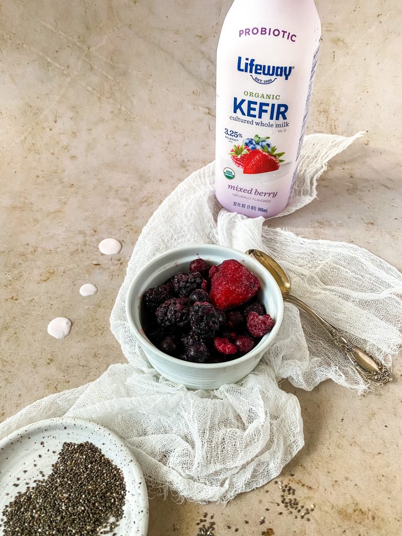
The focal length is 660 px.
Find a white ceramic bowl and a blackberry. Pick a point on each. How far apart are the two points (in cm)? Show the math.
White ceramic bowl: at (198, 369), depth ≈ 45.8 cm
Blackberry: at (173, 313), depth ≈ 47.3 cm
Gap across the image ≈ 4.2 cm
Depth gap = 47.3 − 45.8 = 1.5 cm
Total distance = √(gap across the image² + depth gap²) = √(4.2² + 1.5²) = 4.5 cm
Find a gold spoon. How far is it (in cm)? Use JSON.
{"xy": [337, 337], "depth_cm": 52.7}
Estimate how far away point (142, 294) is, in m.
0.50
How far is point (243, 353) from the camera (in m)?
0.47
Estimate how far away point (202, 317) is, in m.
0.46
